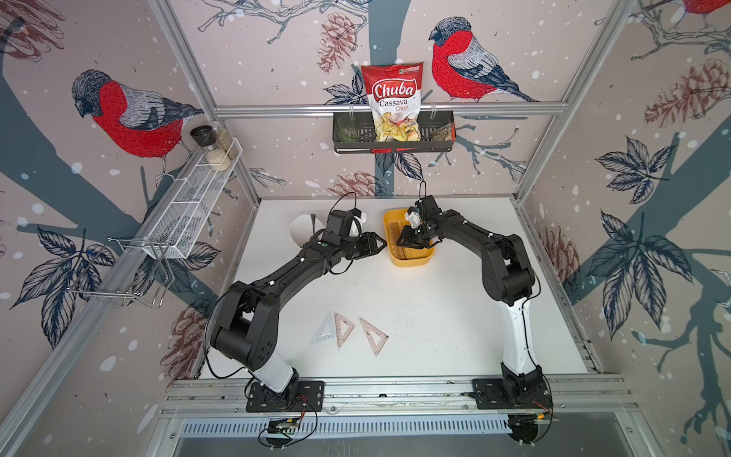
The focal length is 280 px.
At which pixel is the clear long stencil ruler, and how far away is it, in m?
(393, 326), 0.868 m
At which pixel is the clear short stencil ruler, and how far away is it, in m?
(459, 345), 0.835 m
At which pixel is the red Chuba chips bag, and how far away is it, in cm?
(396, 99), 83.3 cm
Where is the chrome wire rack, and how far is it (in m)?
(148, 276), 0.710 m
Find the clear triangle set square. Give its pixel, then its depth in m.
(319, 337), 0.850 m
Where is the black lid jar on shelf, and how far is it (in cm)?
(205, 136), 78.5 cm
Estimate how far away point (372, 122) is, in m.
0.908
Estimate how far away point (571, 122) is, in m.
0.951
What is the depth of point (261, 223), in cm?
117.1
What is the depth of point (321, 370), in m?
0.803
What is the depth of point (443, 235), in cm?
77.1
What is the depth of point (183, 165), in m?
0.827
